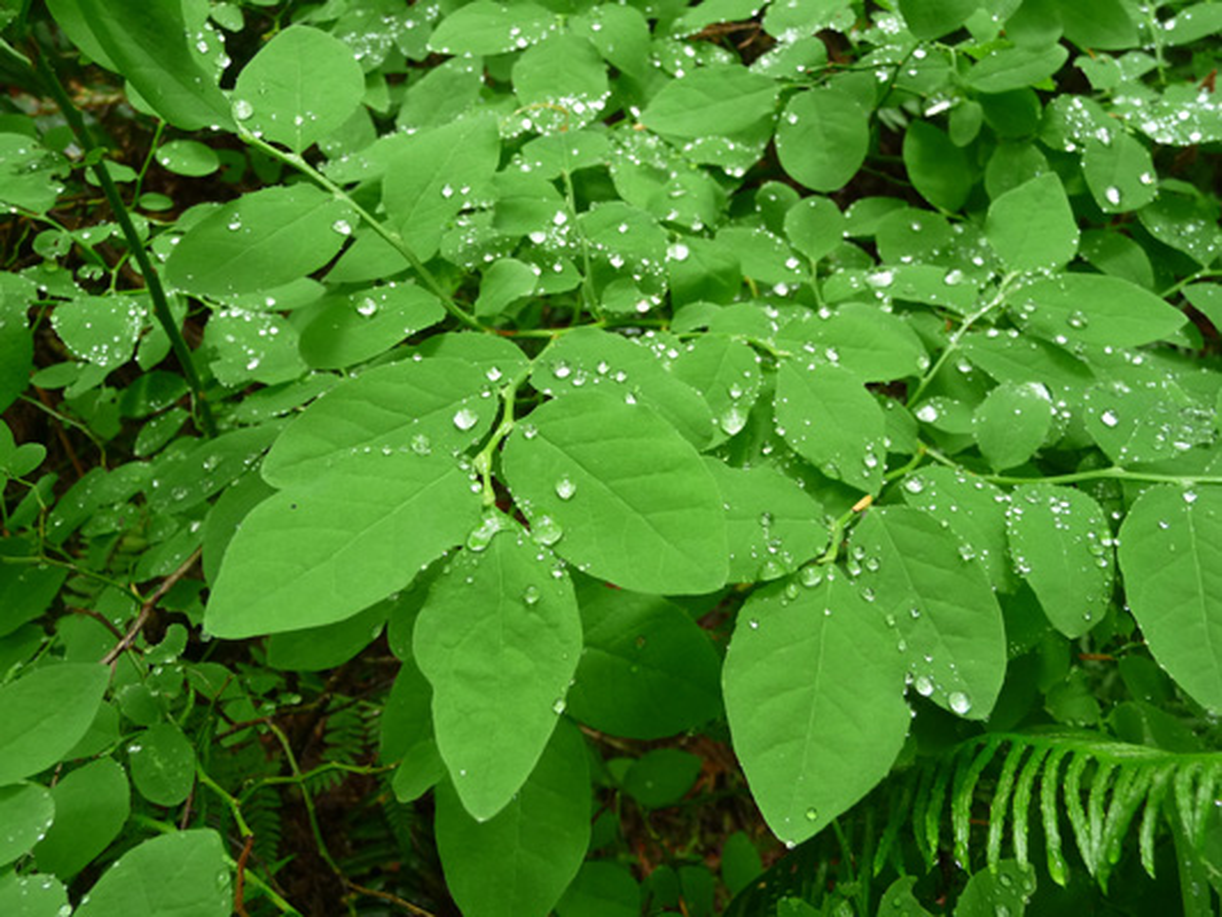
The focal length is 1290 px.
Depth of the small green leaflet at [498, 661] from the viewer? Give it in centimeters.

15.4 cm

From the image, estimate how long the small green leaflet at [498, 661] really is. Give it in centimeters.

3.6 cm

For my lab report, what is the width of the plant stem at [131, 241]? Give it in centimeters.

0.2 cm

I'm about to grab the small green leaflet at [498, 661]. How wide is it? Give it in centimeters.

1.9 cm

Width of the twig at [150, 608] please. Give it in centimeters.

0.2 cm

